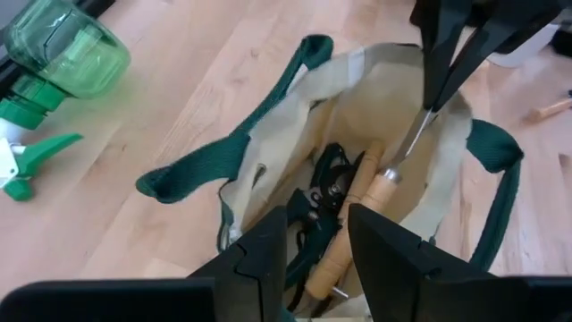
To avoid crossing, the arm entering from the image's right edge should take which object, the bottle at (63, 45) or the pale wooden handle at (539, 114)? the pale wooden handle
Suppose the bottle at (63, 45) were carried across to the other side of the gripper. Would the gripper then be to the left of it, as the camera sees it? yes
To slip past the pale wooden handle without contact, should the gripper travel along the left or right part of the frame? left
